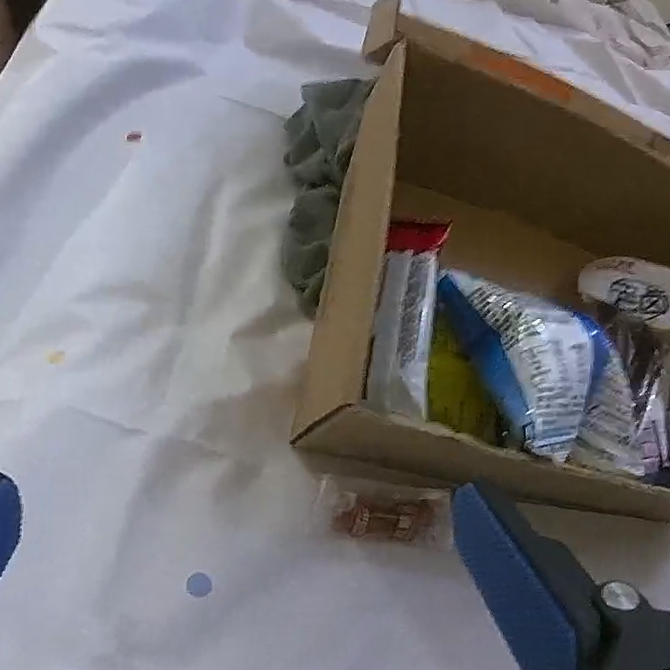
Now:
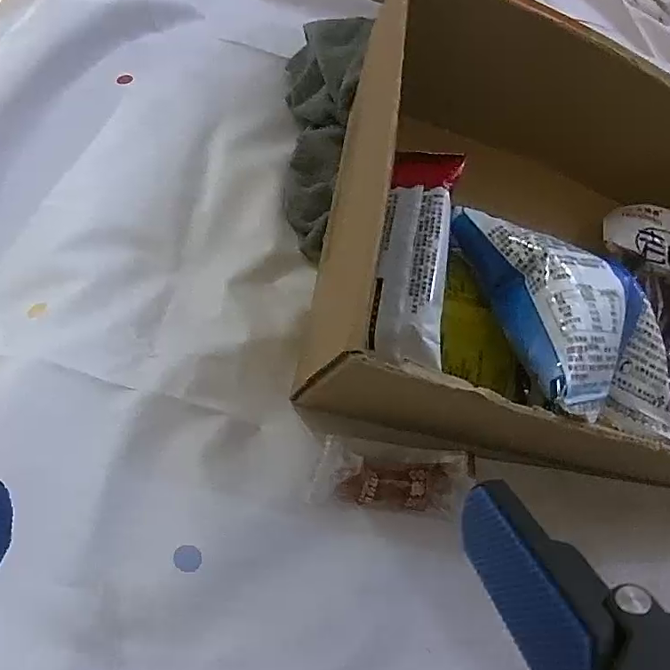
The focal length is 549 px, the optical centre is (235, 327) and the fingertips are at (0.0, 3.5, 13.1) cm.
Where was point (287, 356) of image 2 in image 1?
[286, 404]
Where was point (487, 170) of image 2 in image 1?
[472, 230]
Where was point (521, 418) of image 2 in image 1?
[495, 459]
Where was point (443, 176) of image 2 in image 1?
[430, 242]
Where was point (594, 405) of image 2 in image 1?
[563, 446]
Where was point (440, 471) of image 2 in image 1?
[426, 506]
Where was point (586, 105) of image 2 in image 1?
[565, 169]
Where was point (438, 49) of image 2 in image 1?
[429, 121]
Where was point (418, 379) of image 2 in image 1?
[404, 427]
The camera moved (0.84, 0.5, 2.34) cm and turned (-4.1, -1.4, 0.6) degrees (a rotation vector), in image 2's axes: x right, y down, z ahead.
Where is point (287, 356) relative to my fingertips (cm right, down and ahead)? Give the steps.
In image 1: (286, 404)
Lens distortion: small
Without the rotation = (286, 404) rotated by (4.1, 1.4, -0.6) degrees = (300, 364)
Parallax in x = 300 - 287 = 13 px
Pixels from centre = 300 - 235 = 65 px
Depth = (focal length * move right - pixels from centre * move ahead) / parallax = (549 * 0.84 - 65 * 2.34) / 13 = (461.16 - 152.1) / 13 = 309.06 / 13 = 23.8 cm
Right of the camera = (x - centre x) * depth / focal length = (287 - 235) * 23.8 / 549 = 2.3 cm
Down from the camera = (y - centre y) * depth / focal length = (356 - 327) * 23.8 / 549 = 1.3 cm
From the fingertips = (right, down, depth) - fingertips = (2.3, 1.3, 23.8) - (0.0, 3.5, 13.1) = (2.3, -2.2, 10.7) cm
Between the fingers? no
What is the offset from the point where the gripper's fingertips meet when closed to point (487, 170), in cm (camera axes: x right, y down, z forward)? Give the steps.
In image 1: (472, 230)
Lens distortion: too large to triangulate
Estimated depth ≈ 28.2 cm
Right of the camera ≈ 14.4 cm
Down from the camera ≈ -9.0 cm
From the fingertips = (right, down, depth) - fingertips = (14.4, -9.0, 28.2) - (0.0, 3.5, 13.1) = (14.4, -12.5, 15.1) cm
Between the fingers? no
